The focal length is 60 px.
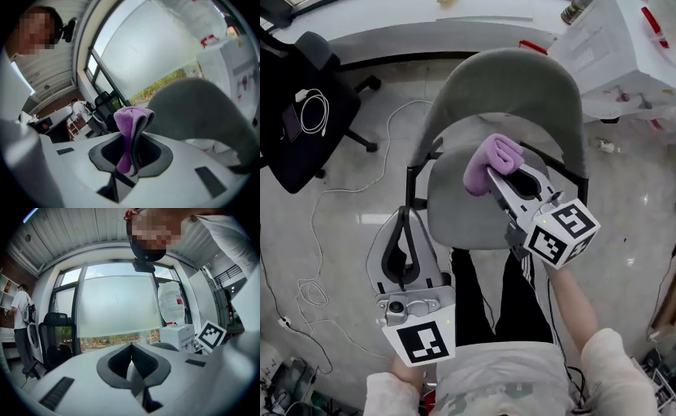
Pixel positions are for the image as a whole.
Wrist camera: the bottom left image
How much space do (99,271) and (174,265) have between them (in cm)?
218.4

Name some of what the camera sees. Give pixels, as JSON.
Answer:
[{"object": "window", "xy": [118, 305]}]

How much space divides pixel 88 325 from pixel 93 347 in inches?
17.35

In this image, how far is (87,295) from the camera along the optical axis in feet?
3.545

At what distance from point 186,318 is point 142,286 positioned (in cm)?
140.0

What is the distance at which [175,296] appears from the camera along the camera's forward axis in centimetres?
51.6

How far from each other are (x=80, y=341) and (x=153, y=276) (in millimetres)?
2044

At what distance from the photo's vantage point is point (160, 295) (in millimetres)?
612

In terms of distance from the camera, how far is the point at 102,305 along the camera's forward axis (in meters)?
1.079

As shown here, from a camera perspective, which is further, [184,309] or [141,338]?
[141,338]

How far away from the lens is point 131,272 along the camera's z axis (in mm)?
1281

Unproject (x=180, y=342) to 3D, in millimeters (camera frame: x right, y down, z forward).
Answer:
(424, 251, 402)

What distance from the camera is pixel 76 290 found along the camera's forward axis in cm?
99.2

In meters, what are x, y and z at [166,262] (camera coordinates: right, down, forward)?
(1.114, -1.519, 1.377)

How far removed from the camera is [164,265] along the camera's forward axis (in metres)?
1.470

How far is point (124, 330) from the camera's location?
3.416 feet

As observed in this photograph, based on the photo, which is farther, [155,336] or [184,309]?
[155,336]

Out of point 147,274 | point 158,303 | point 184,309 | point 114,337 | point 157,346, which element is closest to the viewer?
point 157,346
